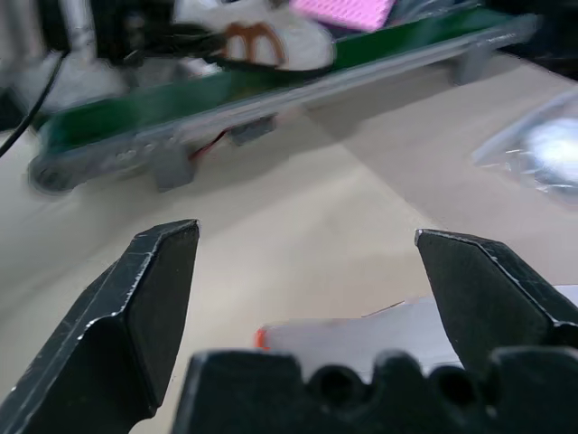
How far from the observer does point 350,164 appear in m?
0.387

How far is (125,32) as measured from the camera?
0.832 ft

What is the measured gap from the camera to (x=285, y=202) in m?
0.345

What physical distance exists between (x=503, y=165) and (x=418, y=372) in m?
0.390

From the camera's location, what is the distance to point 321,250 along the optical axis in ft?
0.989

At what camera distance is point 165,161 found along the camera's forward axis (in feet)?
1.106

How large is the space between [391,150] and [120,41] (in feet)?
0.941

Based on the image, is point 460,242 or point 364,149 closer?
point 460,242

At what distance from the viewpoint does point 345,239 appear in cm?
31.0

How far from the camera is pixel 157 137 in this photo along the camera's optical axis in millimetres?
321

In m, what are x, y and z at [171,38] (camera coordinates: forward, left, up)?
(0.268, 0.087, 0.135)

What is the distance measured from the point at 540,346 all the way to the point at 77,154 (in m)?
0.332

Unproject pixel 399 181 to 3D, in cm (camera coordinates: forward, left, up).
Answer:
(36.7, -11.7, 3.6)

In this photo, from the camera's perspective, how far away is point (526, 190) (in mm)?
348

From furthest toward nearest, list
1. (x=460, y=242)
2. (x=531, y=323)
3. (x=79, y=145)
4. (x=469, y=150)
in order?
(x=469, y=150) > (x=79, y=145) > (x=460, y=242) > (x=531, y=323)

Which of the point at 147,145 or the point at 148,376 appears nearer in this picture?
the point at 148,376

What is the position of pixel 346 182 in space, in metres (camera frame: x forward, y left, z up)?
(0.366, -0.062, 0.035)

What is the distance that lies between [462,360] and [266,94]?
0.337m

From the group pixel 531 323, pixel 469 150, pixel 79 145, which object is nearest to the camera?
pixel 531 323

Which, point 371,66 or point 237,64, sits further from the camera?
point 371,66

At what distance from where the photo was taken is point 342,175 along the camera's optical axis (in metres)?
0.374

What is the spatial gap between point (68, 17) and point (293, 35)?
18.2 cm

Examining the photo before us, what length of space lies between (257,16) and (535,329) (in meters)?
0.317
